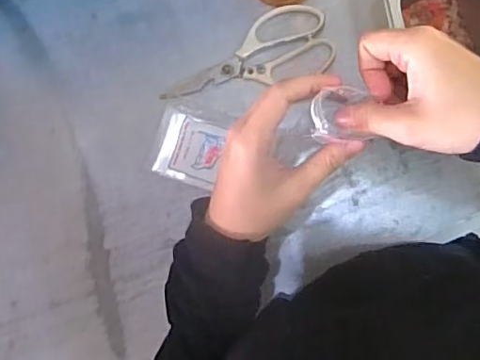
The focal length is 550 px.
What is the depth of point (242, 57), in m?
0.601
